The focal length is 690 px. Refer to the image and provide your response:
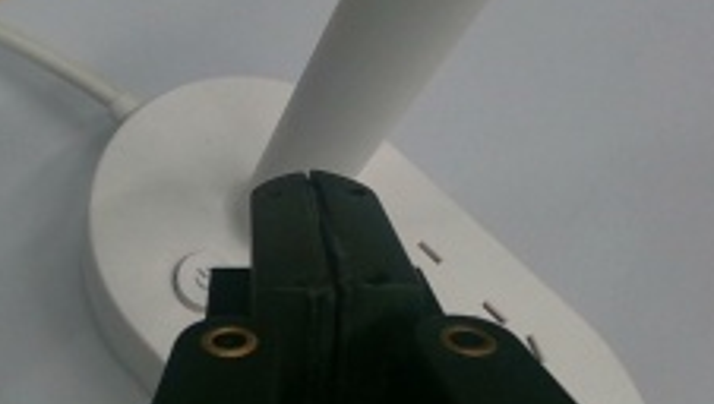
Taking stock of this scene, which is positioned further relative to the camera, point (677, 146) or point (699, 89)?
point (699, 89)

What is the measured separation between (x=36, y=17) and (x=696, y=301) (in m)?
0.262

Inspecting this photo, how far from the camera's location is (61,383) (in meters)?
0.175

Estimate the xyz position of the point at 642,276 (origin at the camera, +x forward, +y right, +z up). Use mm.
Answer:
(274, 104, -27)

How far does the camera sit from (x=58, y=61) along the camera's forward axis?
0.202m

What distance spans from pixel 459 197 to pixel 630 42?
140mm

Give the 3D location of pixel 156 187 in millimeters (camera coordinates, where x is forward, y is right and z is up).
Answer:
(179, -54, 4)

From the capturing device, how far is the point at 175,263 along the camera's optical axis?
0.561ft

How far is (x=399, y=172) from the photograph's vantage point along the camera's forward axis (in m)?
0.212

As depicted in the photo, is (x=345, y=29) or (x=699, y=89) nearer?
(x=345, y=29)

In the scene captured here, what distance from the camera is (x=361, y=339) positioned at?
7.8cm

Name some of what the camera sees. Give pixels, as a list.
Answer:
- round button (194, 279)

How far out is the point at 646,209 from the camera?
0.292 m

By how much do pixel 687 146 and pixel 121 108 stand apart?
0.791ft

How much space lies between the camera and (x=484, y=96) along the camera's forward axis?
288mm

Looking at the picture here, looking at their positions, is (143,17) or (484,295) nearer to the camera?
(484,295)

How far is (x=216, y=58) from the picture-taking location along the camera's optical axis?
24.6cm
